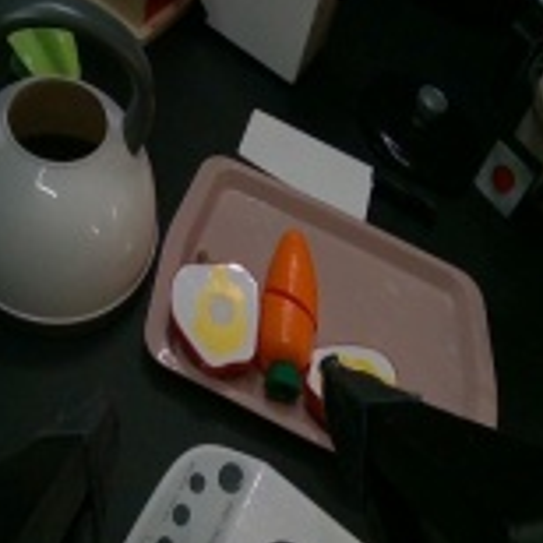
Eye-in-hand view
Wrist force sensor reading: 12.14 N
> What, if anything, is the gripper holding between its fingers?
Nothing
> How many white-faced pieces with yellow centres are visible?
There are two white-faced pieces with yellow centres.
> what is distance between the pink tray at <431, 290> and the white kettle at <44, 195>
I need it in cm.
26.9 cm
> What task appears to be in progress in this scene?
Handling toy food on a tray
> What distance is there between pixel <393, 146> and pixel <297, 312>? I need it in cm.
19.5 cm
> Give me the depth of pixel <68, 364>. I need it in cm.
29.9 cm
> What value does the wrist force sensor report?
12.14 N
